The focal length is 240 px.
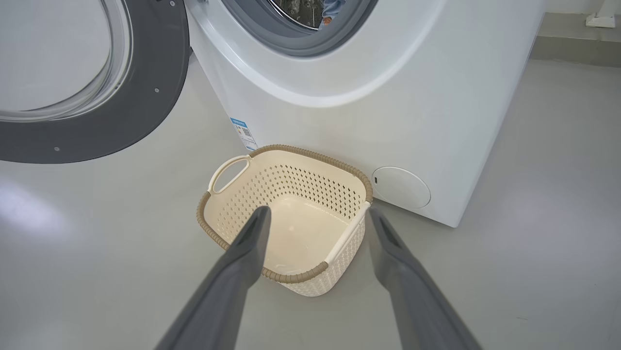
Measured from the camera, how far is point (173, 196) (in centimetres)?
66.4

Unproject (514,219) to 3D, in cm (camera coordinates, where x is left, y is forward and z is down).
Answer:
(-35.1, 40.0, 7.8)

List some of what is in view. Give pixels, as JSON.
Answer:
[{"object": "clothes", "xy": [334, 7]}]

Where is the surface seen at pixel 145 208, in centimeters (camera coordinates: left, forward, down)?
(46.6, 65.7, 9.4)

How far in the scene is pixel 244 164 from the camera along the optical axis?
691 mm

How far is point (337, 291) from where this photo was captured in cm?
38.3

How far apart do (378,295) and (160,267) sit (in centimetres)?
44.7

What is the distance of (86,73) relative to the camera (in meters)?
0.356

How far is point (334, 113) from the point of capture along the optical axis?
14.76 inches

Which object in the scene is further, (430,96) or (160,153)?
(160,153)

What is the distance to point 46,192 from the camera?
2.821 feet

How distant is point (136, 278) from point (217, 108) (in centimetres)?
70.8

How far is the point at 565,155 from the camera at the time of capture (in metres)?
0.467

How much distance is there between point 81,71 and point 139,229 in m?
0.401

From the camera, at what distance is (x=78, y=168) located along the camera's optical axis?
3.041 ft

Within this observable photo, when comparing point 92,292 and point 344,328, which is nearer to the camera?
point 344,328

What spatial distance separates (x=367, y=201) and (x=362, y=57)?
0.192 metres

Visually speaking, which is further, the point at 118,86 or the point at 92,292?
the point at 92,292
